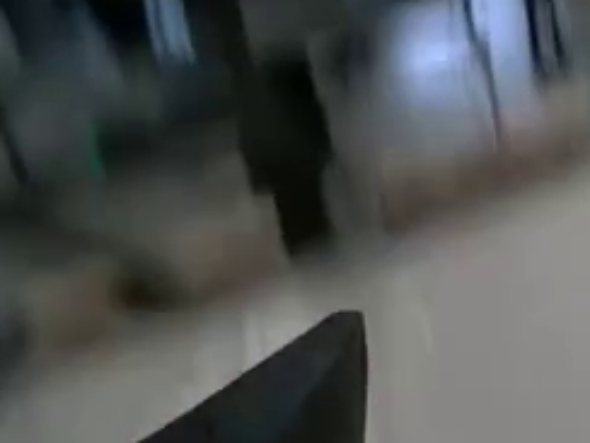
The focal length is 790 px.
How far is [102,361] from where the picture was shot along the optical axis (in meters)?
0.83

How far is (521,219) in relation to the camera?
0.78m

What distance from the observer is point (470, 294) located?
27.68 inches

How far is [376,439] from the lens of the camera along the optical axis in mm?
590

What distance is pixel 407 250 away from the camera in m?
0.81

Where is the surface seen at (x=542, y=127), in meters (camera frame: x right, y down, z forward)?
(0.306, -0.117, 0.935)

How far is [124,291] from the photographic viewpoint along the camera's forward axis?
93.0cm

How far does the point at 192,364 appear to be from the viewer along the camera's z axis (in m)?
0.77

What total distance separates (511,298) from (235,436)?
63.4 cm

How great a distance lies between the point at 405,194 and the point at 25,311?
45.2 cm

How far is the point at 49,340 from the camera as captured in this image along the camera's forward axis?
90.6 cm

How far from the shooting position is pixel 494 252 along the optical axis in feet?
2.45

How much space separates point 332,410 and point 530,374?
1.775 ft

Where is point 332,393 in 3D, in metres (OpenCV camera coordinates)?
(0.004, 0.018, 0.085)

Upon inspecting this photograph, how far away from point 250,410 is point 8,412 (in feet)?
2.59

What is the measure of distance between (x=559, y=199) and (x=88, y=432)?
496mm

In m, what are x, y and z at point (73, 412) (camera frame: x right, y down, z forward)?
(-0.192, 0.172, 0.767)
